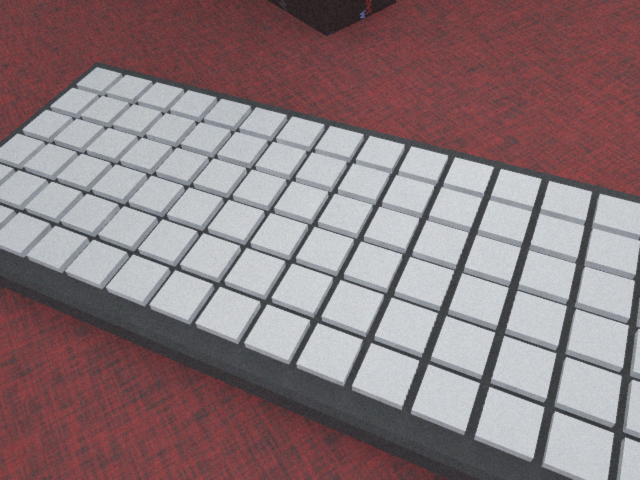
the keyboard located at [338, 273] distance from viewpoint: 20 cm
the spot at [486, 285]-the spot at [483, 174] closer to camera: The spot at [486, 285]
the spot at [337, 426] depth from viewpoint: 18 cm
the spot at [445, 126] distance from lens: 27 cm
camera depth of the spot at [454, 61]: 31 cm
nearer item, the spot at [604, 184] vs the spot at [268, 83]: The spot at [604, 184]
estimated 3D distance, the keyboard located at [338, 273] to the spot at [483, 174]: 7 cm
